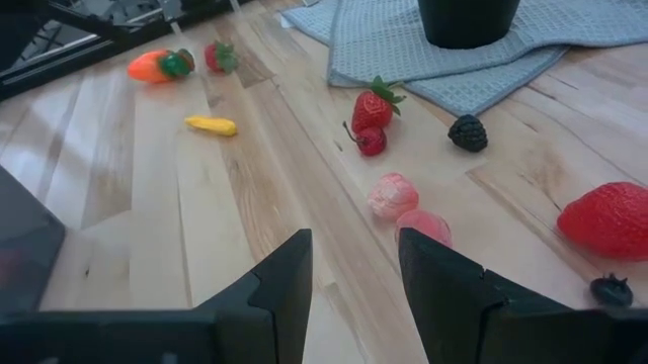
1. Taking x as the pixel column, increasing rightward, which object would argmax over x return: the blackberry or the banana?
The blackberry
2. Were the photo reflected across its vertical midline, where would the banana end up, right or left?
Right
